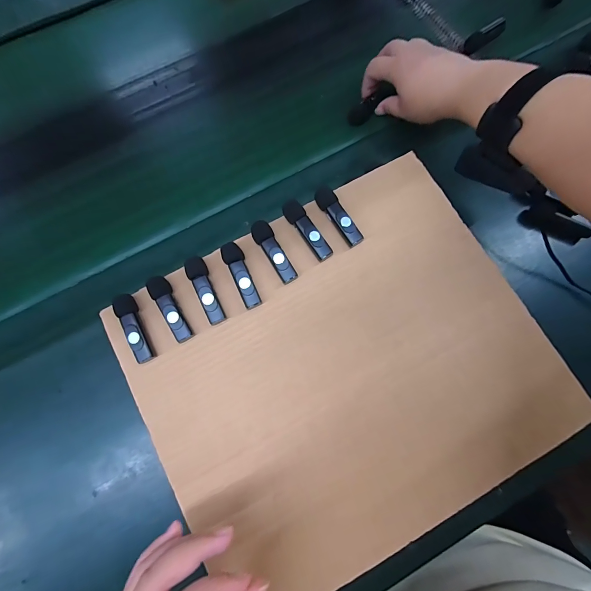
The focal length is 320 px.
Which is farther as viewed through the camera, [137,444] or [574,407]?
[137,444]

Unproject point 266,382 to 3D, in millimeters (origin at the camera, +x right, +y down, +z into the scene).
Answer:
(-26, 78, 286)

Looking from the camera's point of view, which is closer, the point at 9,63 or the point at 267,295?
the point at 267,295

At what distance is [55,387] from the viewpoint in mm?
342

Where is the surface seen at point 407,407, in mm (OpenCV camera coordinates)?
(95, 95, 275)

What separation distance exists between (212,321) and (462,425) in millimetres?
232

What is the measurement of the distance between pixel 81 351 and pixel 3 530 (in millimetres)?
178

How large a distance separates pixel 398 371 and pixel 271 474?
0.14 m

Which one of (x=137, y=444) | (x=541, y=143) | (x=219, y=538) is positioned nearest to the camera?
(x=219, y=538)

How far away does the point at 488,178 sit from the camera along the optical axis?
33.1 centimetres

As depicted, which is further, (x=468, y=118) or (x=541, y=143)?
(x=468, y=118)

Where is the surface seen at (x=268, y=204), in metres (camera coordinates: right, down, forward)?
(-0.031, -0.105, 0.373)

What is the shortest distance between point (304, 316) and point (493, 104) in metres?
0.24

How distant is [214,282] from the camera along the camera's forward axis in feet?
1.00

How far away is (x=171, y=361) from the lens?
0.950 ft

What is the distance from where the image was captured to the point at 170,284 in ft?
0.99

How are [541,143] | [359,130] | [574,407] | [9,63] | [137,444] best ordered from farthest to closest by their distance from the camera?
[9,63] → [359,130] → [137,444] → [574,407] → [541,143]

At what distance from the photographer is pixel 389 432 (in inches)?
10.61

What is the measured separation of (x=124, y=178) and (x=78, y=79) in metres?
0.29

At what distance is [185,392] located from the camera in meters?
0.28

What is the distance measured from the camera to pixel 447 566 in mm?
336

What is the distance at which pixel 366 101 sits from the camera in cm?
41.1

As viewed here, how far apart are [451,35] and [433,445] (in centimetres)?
51.8
